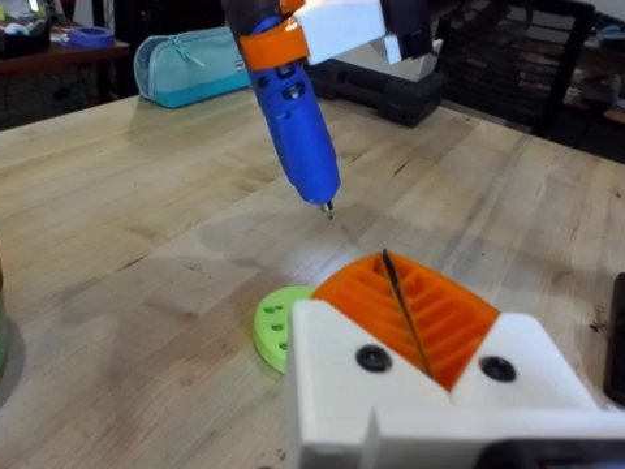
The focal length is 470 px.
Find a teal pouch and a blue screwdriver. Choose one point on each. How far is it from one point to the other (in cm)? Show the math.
Teal pouch: pixel (188, 65), depth: about 72.7 cm
Blue screwdriver: pixel (297, 111), depth: about 32.5 cm
Difference across the image: about 22.9 cm
Depth difference = 72.7 - 32.5 = 40.2 cm
Total distance = sqrt(difference across the image^2 + depth difference^2) = sqrt(22.9^2 + 40.2^2) = 46.3 cm
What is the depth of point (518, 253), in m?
0.52
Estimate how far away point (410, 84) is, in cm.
78.9
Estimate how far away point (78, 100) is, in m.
2.38
